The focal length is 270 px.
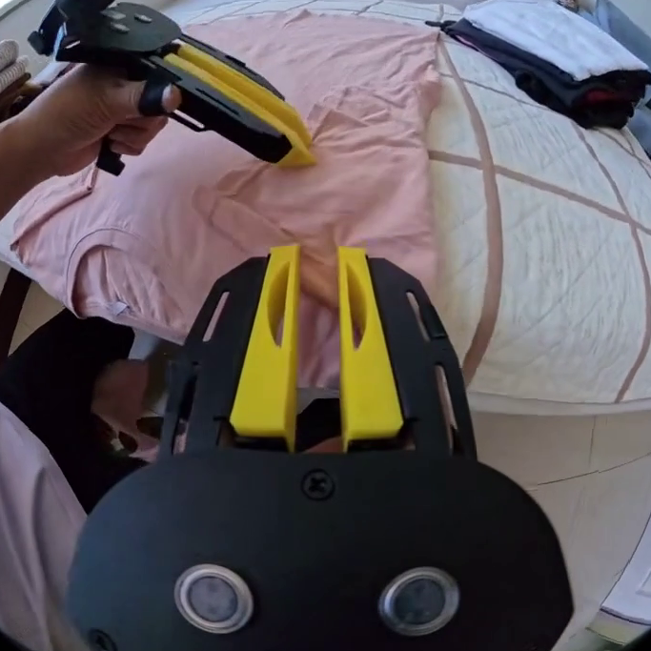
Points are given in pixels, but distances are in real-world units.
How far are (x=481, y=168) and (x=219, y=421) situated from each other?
27.5 centimetres

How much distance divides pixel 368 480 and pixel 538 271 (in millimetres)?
215

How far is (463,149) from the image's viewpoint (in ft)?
0.663

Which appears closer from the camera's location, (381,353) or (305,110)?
(381,353)

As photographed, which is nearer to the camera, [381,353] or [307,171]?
[381,353]

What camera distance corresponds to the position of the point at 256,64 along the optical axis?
0.255 metres

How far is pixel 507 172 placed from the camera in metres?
0.193

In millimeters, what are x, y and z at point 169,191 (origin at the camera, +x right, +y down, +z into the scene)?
(-147, -120, 202)

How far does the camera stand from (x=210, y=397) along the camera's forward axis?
68 millimetres

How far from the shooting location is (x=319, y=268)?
0.583 feet

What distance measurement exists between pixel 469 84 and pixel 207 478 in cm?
48.0

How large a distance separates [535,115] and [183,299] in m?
0.498

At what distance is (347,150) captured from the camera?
0.197 metres

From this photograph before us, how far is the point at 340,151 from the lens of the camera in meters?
0.196

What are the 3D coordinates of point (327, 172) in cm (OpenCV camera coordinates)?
(0.2, -12.1, 19.0)

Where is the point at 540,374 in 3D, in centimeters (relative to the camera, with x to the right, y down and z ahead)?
(18.1, 4.8, 18.4)

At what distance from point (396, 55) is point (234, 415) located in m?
0.481

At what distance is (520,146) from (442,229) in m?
0.172

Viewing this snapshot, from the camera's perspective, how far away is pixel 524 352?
0.180 m

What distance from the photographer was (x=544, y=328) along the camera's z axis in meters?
0.172

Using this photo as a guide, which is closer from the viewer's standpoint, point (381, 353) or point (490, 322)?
point (381, 353)
